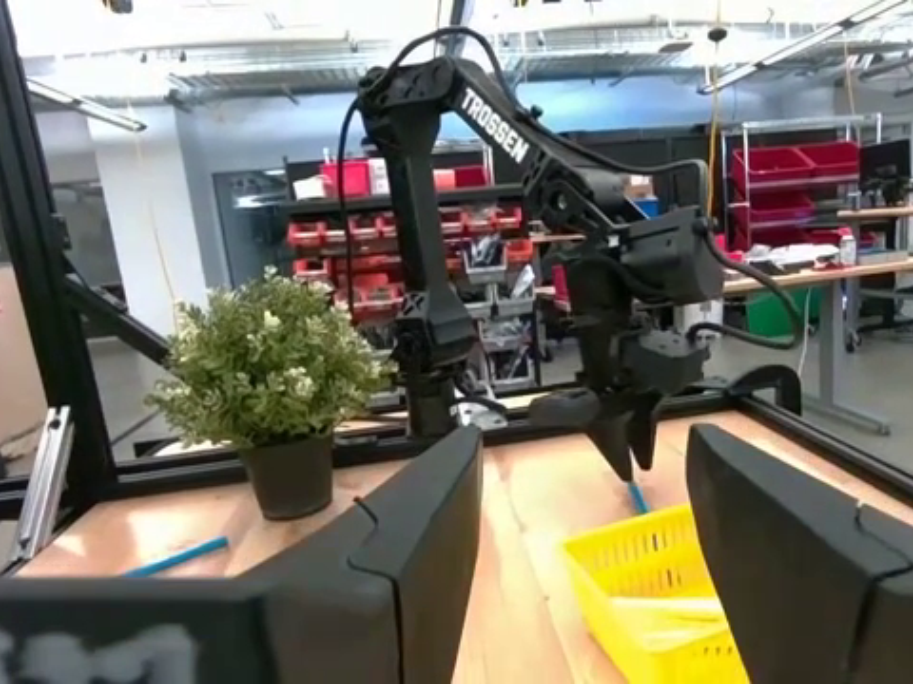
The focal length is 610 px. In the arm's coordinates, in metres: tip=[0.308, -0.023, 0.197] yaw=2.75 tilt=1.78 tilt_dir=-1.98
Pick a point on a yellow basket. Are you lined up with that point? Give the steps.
Yellow basket: pixel (632, 559)
Spot straight below the gripper: below the image
Error right in the image ≈ 0.040 m
Error up in the image ≈ 0.254 m
Image right, in the arm's axes = (cos(yaw), sin(yaw)) = (cos(2.75), sin(2.75)) = (-0.924, 0.382)
Image up, in the arm's axes = (-sin(yaw), cos(yaw)) = (-0.382, -0.924)
Move = error right · image right + error up · image up = 0.040 · (-0.924, 0.382) + 0.254 · (-0.382, -0.924) = (-0.134, -0.219) m
Target = tip + move = (0.308, -0.023) + (-0.134, -0.219) = (0.174, -0.242) m
Length of the move = √((-0.134)² + (-0.219)²) = 0.257 m
Lined up (within 0.02 m)? 0.257 ≥ 0.02, so no
